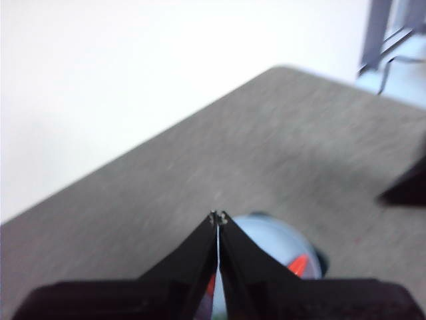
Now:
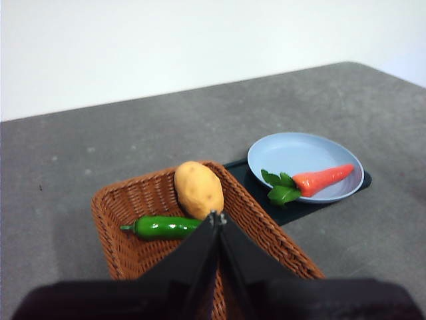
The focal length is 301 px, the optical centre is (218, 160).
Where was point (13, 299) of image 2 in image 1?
out of view
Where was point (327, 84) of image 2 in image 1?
[259, 114]
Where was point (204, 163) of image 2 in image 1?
out of view
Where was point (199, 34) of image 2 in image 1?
[99, 111]
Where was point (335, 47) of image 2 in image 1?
[258, 62]
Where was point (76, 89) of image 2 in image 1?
out of view
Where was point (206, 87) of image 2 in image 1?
[128, 158]
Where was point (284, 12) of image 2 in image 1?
[192, 50]
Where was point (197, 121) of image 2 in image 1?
[123, 223]
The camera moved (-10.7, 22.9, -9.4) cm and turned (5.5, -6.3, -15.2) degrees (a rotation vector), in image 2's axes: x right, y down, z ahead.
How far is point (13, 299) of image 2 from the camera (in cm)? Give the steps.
In image 1: out of view, so can't triangulate
Depth ≈ 34.5 cm
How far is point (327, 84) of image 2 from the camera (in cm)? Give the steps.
In image 1: (259, 114)
Lens distortion: small
With the camera's turn undone = (259, 114) rotated by (-5.5, 6.3, 15.2) degrees = (300, 159)
Disparity in y = 159 - 84 = 75 px
Pixels from centre = 159 - 160 = -1 px
Depth = (focal length × move down - pixels from centre × move ahead) / disparity = (301 × 22.9 - (-1) × (-9.4)) / 75 = (6892.9 - 9.4) / 75 = 6883.5 / 75 = 91.8 cm
